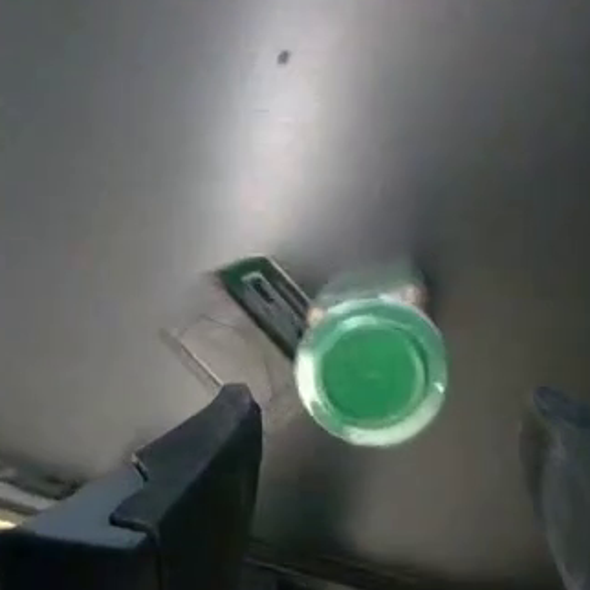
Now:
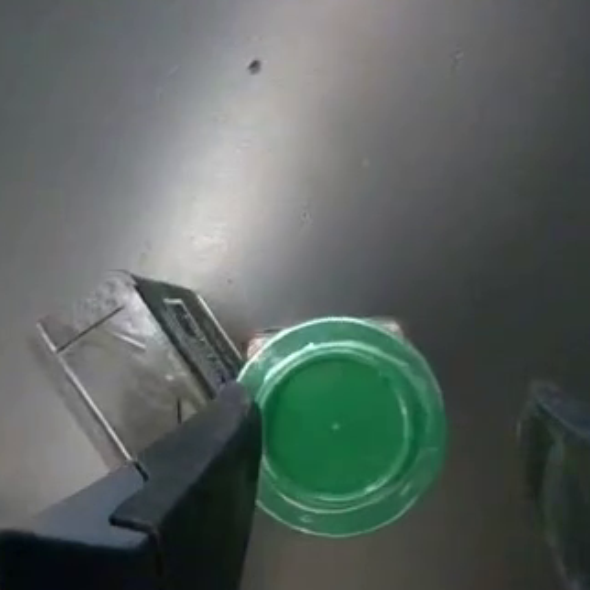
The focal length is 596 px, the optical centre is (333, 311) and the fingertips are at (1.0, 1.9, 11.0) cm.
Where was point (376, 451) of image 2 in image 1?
[406, 394]
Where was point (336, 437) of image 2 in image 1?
[372, 382]
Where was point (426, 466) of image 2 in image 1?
[436, 395]
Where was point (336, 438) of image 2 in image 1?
[372, 383]
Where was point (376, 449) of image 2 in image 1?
[406, 393]
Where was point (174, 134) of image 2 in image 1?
[227, 128]
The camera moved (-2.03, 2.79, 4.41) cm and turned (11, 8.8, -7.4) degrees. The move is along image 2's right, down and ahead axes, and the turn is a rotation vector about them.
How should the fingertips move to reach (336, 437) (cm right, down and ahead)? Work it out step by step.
In image 1: (372, 382)
Lens distortion: small
Without the rotation = (372, 382) rotated by (-11, -8.8, 7.4) degrees = (262, 501)
Shift in x = 262 - 336 = -74 px
Pixels from centre = 262 - 333 = -71 px
Depth = (focal length × move right - pixels from centre × move ahead) / shift = (596 × (-2.03) - (-71) × 4.41) / (-74) = (-1209.88 - (-313.11)) / (-74) = -896.77 / (-74) = 12.1 cm
Right of the camera = (x - centre x) × depth / focal length = (336 - 333) × 12.1 / 596 = 0.1 cm
Down from the camera = (y - centre y) × depth / focal length = (437 - 311) × 12.1 / 596 = 2.6 cm
From the fingertips = (right, down, depth) - fingertips = (0.1, 2.6, 12.1) - (1.0, 1.9, 11.0) = (-0.9, 0.7, 1.1) cm
Between the fingers? maybe
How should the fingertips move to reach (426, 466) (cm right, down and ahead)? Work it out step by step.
In image 1: (436, 395)
Lens distortion: small
Without the rotation = (436, 395) rotated by (-11, -8.8, 7.4) degrees = (327, 522)
Shift in x = 327 - 426 = -99 px
Pixels from centre = 327 - 333 = -6 px
Depth = (focal length × move right - pixels from centre × move ahead) / shift = (596 × (-2.03) - (-6) × 4.41) / (-99) = (-1209.88 - (-26.46)) / (-99) = -1183.42 / (-99) = 12.0 cm
Right of the camera = (x - centre x) × depth / focal length = (426 - 333) × 12.0 / 596 = 1.9 cm
Down from the camera = (y - centre y) × depth / focal length = (466 - 311) × 12.0 / 596 = 3.1 cm
From the fingertips = (right, down, depth) - fingertips = (1.9, 3.1, 12.0) - (1.0, 1.9, 11.0) = (0.9, 1.2, 1.0) cm
Between the fingers? maybe
